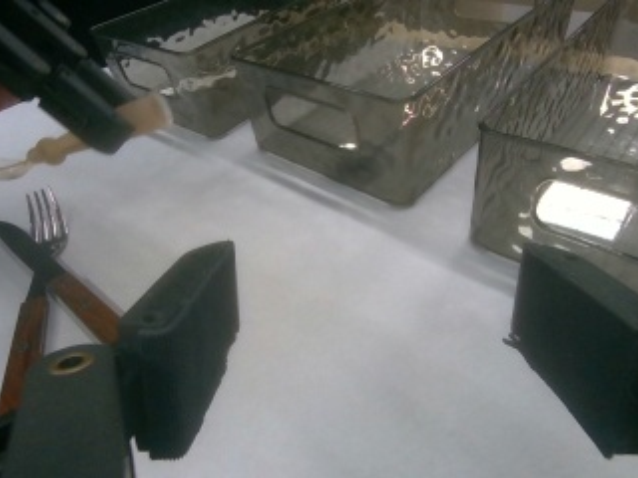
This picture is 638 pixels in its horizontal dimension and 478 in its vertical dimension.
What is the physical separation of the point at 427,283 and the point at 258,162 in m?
0.177

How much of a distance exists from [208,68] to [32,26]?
0.134 m

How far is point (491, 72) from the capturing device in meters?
0.290

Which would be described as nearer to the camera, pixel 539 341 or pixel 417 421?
pixel 539 341

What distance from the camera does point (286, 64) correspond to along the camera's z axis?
1.144 ft

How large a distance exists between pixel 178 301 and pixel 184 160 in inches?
12.41

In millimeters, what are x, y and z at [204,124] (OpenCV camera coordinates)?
(-98, -99, 376)

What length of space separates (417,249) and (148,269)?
16.7cm

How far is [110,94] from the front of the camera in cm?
23.9

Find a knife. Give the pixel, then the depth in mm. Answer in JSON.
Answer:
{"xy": [16, 243], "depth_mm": 302}

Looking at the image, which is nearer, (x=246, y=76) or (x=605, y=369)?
(x=605, y=369)

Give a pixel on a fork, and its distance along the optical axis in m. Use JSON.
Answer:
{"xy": [48, 222], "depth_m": 0.322}

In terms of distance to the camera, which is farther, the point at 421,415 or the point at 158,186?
the point at 158,186

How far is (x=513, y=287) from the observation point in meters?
0.227

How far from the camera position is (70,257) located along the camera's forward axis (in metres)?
0.294

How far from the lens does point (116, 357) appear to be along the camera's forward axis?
0.067 meters

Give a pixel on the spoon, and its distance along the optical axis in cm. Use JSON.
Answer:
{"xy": [54, 150], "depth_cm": 23.5}

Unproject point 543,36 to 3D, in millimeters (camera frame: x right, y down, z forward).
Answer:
(179, -162, 337)

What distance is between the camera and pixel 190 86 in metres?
0.352

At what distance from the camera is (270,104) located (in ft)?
1.025
